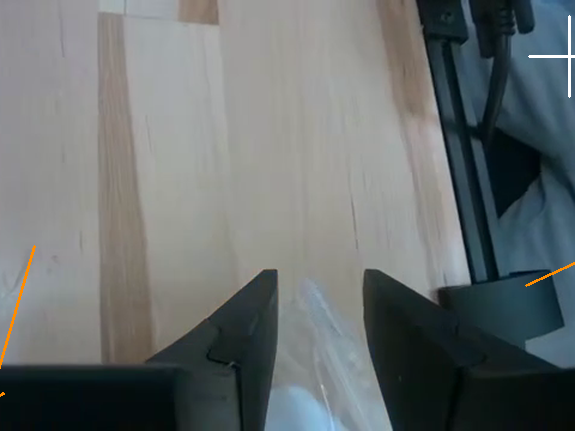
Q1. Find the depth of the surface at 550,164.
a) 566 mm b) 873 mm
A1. a

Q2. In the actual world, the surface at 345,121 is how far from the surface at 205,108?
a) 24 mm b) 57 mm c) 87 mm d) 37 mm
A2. b

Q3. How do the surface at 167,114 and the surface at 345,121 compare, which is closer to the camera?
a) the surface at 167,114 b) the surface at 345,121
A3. a

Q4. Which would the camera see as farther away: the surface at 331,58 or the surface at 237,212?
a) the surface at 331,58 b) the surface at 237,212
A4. a

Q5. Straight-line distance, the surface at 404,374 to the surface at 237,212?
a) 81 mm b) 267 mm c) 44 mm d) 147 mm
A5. a

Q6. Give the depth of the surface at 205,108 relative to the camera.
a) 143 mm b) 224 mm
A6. a

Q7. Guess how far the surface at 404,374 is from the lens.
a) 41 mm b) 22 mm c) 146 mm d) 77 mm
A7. d

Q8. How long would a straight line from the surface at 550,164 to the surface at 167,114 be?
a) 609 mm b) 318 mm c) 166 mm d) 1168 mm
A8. a

